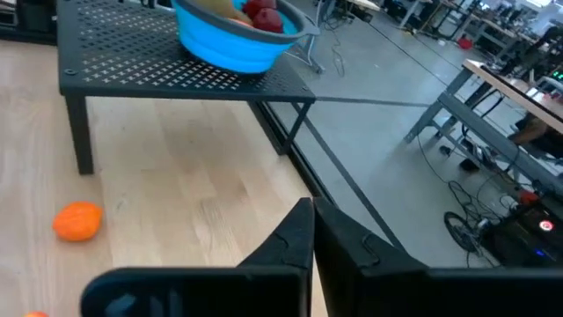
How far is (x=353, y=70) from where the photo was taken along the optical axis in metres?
3.513

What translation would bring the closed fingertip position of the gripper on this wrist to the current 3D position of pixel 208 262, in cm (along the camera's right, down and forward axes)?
(-9.9, 10.5, 23.3)

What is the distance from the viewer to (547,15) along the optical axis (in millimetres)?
3955

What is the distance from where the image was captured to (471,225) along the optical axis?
6.969ft

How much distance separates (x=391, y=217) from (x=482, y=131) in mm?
1202

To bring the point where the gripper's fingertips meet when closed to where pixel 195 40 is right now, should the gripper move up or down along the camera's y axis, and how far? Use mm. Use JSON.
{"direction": "up", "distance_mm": 167}

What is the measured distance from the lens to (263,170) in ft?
1.592

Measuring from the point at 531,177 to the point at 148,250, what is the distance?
2.641 m

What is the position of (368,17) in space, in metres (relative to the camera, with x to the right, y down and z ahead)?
(0.913, -1.523, 3.012)

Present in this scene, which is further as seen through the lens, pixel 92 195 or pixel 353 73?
pixel 353 73

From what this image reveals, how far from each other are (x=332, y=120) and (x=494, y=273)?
2.481 meters

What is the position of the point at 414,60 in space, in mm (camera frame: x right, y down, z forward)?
(2309, -1741, 4932)

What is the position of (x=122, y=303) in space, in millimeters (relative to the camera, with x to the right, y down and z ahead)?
(-20, 18, 36)

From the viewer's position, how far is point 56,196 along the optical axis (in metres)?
0.327

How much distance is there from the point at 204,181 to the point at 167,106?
17.5 centimetres

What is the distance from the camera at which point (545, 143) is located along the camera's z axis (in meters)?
2.126

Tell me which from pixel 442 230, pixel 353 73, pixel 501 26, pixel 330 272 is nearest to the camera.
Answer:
pixel 330 272

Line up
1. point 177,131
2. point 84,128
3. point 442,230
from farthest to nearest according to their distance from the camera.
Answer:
1. point 442,230
2. point 177,131
3. point 84,128

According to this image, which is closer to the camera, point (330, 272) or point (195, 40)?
point (330, 272)

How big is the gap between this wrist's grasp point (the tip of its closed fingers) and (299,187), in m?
0.381

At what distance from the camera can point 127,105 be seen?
1.543 feet

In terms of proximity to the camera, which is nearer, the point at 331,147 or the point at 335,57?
the point at 331,147

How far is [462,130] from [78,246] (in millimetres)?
3172

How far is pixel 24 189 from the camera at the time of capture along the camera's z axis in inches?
12.55

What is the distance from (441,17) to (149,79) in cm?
652.6

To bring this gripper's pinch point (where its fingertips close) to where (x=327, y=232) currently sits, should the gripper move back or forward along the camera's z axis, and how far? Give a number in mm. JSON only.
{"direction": "back", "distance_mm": 30}

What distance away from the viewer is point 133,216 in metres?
0.346
